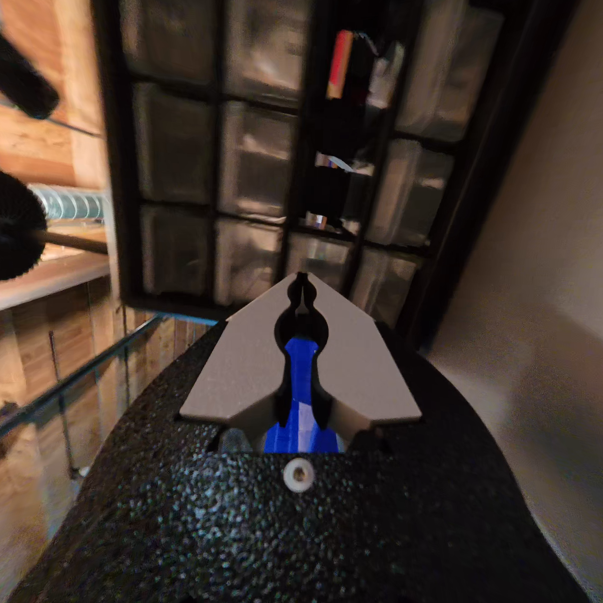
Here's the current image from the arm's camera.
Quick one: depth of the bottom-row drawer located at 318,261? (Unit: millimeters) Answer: 161 millimeters
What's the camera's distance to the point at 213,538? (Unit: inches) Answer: 1.7 inches
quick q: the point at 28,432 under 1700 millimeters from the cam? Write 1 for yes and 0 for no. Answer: 0
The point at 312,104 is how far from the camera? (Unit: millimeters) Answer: 131 millimeters
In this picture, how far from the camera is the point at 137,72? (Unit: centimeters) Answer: 12.3 centimeters
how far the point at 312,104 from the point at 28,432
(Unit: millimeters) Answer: 3931 millimeters
